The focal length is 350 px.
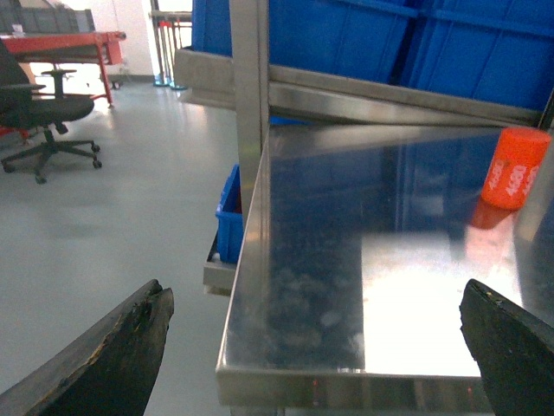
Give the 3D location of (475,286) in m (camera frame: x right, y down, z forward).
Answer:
(0.053, 0.019, 0.095)

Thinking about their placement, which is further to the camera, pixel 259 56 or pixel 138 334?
pixel 259 56

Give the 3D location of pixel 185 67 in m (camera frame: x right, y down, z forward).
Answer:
(-0.192, -0.295, 0.689)

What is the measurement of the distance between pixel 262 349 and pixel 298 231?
153mm

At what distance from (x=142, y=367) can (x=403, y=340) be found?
0.667ft

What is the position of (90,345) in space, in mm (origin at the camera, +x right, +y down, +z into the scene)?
(-39, 26, 70)

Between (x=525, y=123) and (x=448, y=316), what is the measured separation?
0.671 m

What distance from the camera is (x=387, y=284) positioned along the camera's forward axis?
0.295m

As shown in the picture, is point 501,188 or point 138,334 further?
point 501,188

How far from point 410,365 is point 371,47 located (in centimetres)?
70.9

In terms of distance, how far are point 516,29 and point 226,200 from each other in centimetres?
77.2

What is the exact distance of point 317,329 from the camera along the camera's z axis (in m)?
0.251

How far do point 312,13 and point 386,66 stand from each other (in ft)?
0.645

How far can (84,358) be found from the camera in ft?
0.222

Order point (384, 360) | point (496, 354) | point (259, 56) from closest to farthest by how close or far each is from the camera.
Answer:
point (496, 354)
point (384, 360)
point (259, 56)

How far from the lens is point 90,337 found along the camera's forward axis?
0.238ft

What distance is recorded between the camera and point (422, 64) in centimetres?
72.0

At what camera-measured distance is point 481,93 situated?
29.24 inches

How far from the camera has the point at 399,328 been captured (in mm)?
252

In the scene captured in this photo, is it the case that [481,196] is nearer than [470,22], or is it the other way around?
[481,196]

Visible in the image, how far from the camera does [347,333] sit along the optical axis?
0.249 m

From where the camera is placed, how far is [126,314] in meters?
0.079

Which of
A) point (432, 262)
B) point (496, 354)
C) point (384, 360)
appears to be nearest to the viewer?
point (496, 354)
